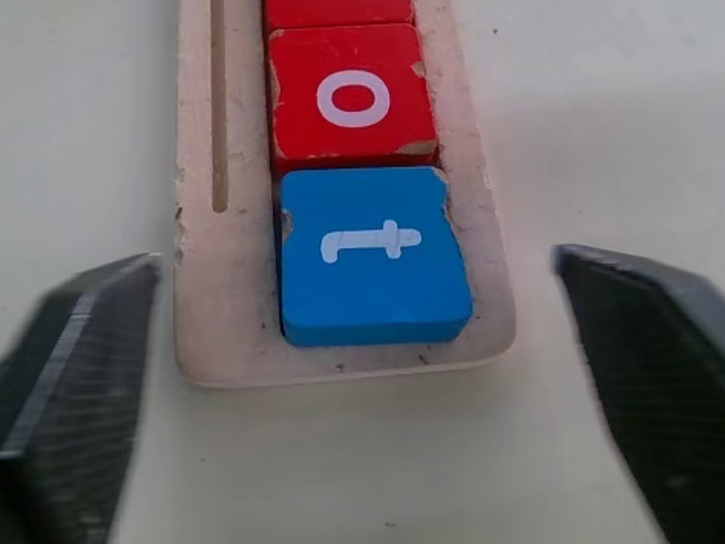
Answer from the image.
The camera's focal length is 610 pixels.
Should a centred tool travel towards or away from the right side of the frame to grab the wooden tray at <232, 347>?
Away from

If the wooden tray at <232, 347> were pushed directly toward the centre of the photo, which way would it move in the image, right or left?
Right

